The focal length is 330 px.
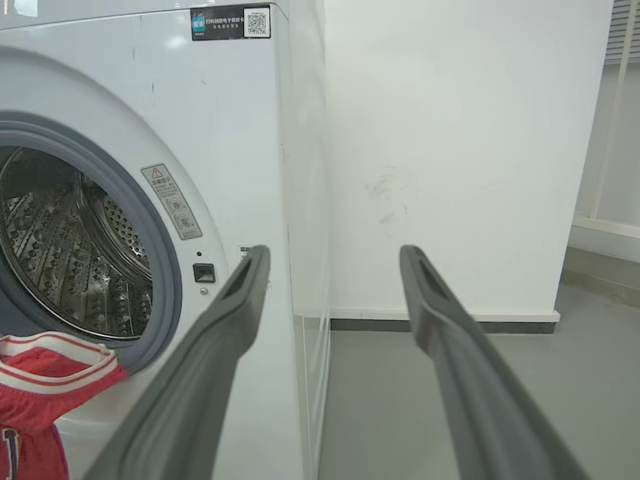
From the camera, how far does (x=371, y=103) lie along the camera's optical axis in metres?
0.85

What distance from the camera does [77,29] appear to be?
0.28 meters

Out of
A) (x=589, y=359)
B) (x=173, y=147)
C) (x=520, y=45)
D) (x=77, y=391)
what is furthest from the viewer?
(x=589, y=359)

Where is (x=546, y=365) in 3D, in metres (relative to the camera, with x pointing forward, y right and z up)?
(0.884, 0.629, -0.348)

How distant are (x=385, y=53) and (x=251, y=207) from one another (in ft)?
2.28

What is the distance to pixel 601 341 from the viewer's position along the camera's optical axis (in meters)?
0.96

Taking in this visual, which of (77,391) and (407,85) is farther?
(407,85)

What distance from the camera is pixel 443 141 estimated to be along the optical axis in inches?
33.84

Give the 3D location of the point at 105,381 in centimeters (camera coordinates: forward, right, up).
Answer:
(38.3, -24.9, -16.4)

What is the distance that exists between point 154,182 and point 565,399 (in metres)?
0.99

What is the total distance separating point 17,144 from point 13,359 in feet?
0.72

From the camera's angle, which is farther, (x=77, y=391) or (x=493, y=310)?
(x=493, y=310)

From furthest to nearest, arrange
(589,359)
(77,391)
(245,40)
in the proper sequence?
(589,359)
(77,391)
(245,40)

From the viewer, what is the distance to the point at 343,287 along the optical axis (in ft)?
3.40

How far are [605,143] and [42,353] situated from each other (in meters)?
1.73

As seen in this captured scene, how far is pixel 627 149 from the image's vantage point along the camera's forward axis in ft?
3.88

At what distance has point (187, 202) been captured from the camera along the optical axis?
339 millimetres

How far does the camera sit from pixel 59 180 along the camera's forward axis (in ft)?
2.28

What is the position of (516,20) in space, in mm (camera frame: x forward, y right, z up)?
(747, 468, 525)

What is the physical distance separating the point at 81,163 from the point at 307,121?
25.8cm

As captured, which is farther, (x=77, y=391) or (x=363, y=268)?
(x=363, y=268)

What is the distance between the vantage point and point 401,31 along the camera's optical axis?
0.79 m

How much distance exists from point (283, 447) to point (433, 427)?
17.58 inches
